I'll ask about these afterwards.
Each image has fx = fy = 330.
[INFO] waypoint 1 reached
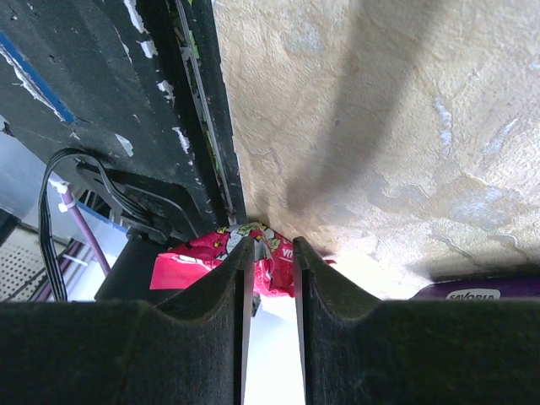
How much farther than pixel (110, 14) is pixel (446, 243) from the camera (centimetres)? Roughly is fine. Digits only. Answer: 4
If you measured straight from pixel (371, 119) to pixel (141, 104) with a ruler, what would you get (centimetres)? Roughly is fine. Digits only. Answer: 8
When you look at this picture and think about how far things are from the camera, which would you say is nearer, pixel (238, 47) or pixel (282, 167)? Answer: pixel (238, 47)
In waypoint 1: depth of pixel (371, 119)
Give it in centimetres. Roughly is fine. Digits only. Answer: 9
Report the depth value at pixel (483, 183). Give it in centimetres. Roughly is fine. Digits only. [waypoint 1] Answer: 9
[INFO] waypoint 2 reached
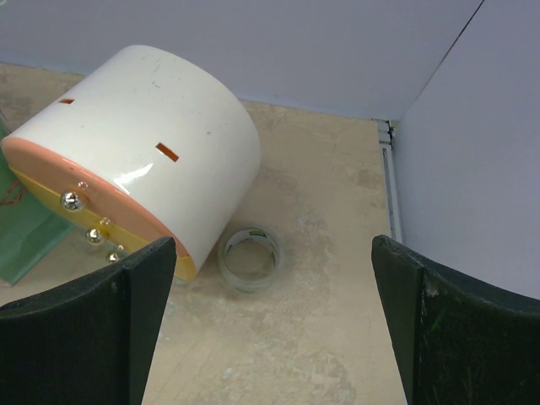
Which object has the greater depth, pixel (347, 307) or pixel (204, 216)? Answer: pixel (347, 307)
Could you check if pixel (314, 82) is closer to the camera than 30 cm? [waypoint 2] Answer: No
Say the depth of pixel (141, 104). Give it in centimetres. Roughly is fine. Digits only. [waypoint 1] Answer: 12
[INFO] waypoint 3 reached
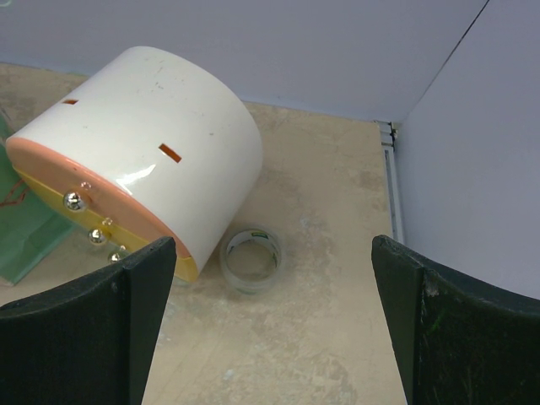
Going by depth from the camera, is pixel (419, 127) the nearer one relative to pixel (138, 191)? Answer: No
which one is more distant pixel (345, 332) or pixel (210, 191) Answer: pixel (345, 332)
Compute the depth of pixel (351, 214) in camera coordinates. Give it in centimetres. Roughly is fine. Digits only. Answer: 59
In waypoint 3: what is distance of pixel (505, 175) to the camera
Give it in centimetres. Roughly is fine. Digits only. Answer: 40
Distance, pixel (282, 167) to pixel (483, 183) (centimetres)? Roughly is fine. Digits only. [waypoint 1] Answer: 7
